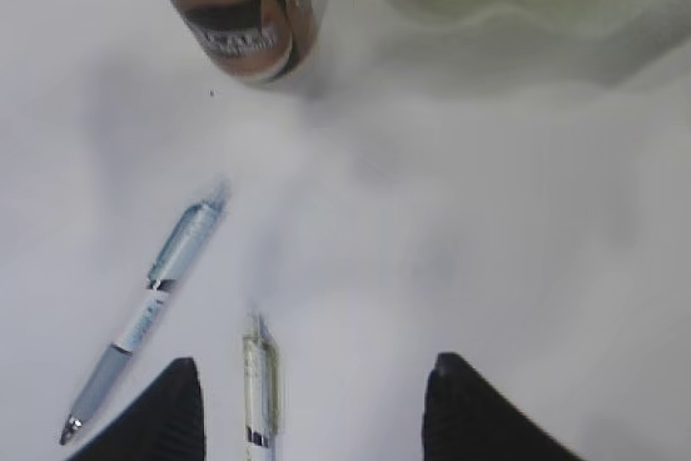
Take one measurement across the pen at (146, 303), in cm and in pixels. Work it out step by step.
Actual size ≈ 15.2 cm
Edge pixels: (60, 442), (222, 183)
Apparent size = sqrt((222 - 60)^2 + (442 - 183)^2) = 305 px
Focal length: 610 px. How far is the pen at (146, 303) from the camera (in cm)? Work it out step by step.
Distance from the camera = focal length * actual size / apparent size = 610 * 15.2 / 305 = 30.4 cm
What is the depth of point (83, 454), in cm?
8.3
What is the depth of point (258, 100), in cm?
32.1
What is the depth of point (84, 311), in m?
0.317
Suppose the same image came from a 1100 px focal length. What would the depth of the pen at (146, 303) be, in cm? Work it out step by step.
Distance from the camera = focal length * actual size / apparent size = 1100 * 15.2 / 305 = 54.8 cm
